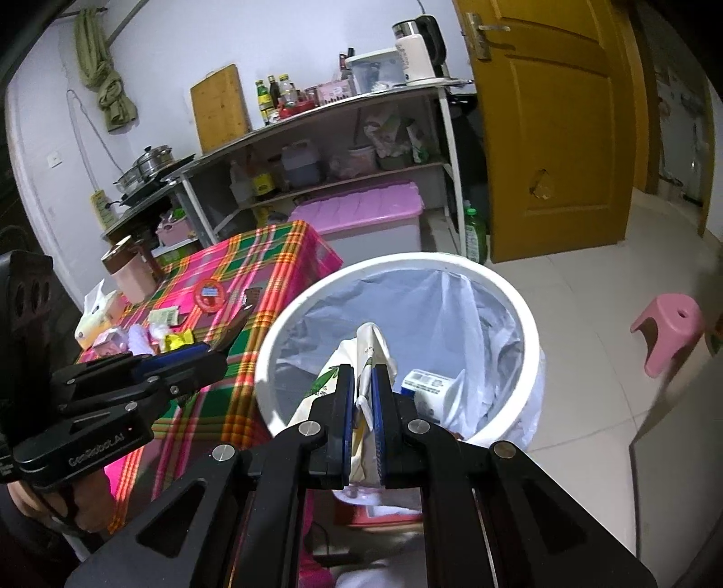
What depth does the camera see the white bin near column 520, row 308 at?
Looks like 0.207 m.

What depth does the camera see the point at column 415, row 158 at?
Looks like 1.040 m.

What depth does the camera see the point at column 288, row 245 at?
Looks like 0.436 m.

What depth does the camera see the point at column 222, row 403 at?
Looks like 0.224 m.

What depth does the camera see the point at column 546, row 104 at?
Looks like 0.610 m.

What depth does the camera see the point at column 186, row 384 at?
Looks like 0.126 m.

